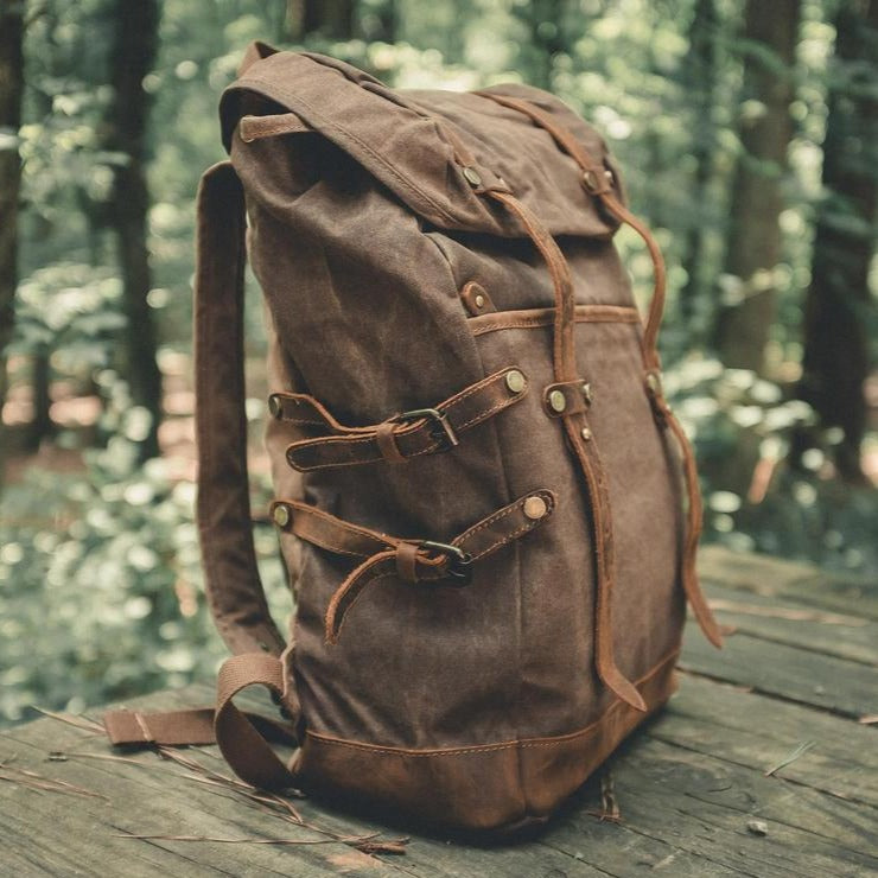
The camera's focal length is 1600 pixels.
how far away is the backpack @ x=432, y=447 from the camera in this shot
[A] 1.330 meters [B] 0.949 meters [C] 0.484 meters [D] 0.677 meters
B

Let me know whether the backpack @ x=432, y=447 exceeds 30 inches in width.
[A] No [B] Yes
A

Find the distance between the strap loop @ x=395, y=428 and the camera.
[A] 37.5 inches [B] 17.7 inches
A

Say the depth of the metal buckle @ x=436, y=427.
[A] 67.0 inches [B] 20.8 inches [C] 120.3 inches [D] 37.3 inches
D

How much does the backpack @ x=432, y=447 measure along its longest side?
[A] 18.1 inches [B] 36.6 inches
A

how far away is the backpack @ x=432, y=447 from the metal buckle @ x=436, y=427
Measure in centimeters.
1.2 centimeters

